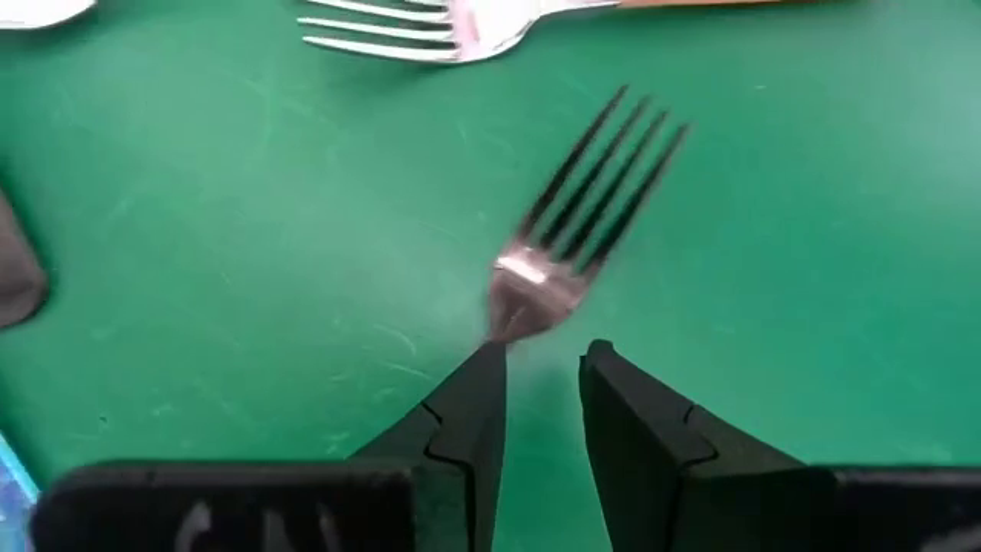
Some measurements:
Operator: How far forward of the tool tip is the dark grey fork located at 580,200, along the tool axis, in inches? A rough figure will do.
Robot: 2 in.
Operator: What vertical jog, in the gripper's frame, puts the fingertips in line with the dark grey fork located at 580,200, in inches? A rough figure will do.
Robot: Up: 1 in.
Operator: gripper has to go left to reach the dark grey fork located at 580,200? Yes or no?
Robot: No.
